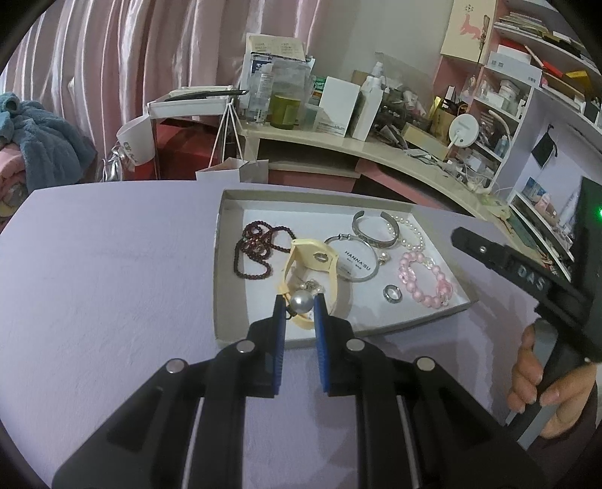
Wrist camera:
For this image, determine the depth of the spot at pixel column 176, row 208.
0.265m
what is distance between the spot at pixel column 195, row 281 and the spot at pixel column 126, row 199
0.188m
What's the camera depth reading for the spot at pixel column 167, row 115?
0.424m
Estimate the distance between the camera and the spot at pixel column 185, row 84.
0.652m
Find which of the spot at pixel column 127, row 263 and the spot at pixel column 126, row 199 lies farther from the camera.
the spot at pixel column 126, row 199
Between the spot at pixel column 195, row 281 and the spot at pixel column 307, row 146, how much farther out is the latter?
0.518m
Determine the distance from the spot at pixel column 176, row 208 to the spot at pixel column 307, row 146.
0.564m
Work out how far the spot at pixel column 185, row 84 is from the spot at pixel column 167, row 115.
0.405m
